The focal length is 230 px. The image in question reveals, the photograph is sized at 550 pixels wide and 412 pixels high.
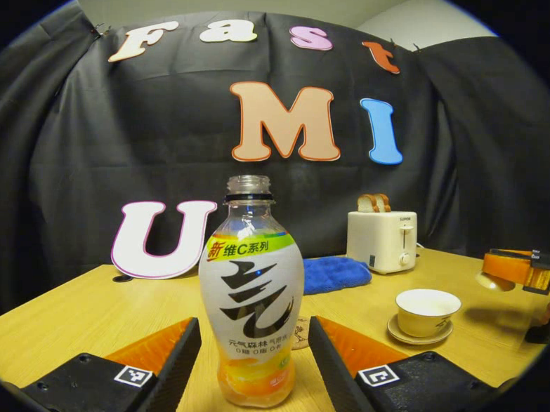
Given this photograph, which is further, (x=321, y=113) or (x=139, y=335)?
(x=321, y=113)

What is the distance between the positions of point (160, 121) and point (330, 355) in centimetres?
87.7

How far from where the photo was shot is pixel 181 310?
0.348 m

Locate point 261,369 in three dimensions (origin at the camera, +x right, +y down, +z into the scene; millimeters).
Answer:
(-6, 120, 109)

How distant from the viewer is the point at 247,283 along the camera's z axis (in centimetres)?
10.4

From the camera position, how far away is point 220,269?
10.7 cm

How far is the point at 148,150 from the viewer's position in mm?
702

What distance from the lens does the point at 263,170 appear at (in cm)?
76.3

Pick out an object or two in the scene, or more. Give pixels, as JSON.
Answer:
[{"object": "uncapped water bottle", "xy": [253, 295]}]

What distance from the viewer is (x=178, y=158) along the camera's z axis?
2.370 ft

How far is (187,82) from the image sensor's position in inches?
27.42

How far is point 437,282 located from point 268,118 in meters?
0.757

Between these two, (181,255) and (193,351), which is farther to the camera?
(181,255)

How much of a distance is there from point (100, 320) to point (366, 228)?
69.9 cm

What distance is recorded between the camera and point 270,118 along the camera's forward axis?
2.406 feet

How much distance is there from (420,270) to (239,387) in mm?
605

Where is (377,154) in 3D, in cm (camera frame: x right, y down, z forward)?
(41.7, -24.4, 82.7)

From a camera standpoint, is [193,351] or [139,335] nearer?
[193,351]
